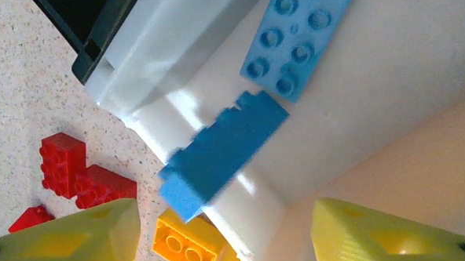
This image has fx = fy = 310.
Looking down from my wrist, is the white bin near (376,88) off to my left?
No
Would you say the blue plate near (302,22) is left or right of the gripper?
right
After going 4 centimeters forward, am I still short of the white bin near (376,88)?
Yes
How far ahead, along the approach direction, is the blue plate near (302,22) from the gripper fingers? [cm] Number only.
7.1
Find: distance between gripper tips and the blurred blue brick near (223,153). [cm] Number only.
4.0
